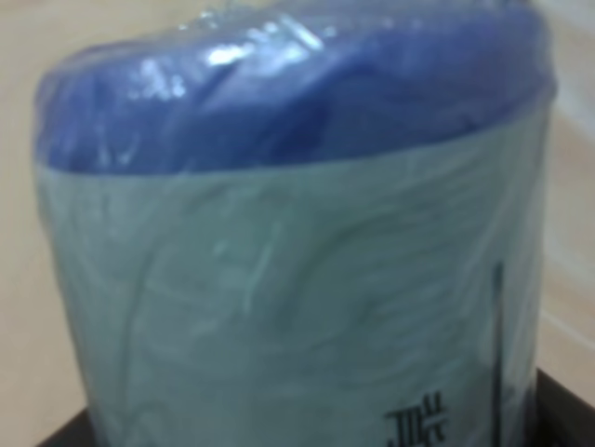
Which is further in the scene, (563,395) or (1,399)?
(1,399)

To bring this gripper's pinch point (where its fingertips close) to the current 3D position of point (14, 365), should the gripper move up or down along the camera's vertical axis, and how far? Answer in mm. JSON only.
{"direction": "down", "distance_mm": 52}

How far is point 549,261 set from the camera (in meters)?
0.318

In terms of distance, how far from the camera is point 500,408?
108mm

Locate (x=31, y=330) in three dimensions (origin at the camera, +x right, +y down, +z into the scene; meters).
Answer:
(-0.160, 0.063, 0.342)

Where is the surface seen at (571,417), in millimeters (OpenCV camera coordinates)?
(41, 29, 86)

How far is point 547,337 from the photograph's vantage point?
306 mm

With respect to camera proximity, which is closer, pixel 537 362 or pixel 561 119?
pixel 537 362

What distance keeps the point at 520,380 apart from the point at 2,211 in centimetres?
36.1

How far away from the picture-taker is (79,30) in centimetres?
42.2

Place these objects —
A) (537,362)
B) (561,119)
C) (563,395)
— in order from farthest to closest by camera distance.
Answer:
1. (561,119)
2. (537,362)
3. (563,395)

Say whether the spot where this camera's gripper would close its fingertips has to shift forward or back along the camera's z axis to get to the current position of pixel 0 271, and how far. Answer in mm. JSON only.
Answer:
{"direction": "forward", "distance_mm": 238}

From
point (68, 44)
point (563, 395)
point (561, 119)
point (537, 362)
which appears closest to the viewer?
point (563, 395)

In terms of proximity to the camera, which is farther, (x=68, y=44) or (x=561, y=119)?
(x=68, y=44)

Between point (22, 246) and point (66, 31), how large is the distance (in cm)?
16.8

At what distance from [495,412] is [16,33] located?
0.444 metres

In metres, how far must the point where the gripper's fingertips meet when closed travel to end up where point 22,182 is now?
0.323

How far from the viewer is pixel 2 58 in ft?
1.383

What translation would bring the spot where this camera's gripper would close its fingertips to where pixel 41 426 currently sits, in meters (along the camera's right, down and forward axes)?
(-0.146, 0.082, 0.198)

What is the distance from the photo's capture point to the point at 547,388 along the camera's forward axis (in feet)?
0.310

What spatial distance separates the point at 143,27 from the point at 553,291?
1.068 ft

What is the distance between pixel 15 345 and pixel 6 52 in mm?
222

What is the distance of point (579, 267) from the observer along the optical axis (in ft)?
1.030

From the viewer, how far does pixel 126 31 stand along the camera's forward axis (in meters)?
0.416

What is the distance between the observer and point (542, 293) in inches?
12.34

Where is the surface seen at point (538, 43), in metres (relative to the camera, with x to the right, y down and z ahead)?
(0.159, -0.120, 0.380)

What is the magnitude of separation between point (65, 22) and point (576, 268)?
0.387 meters
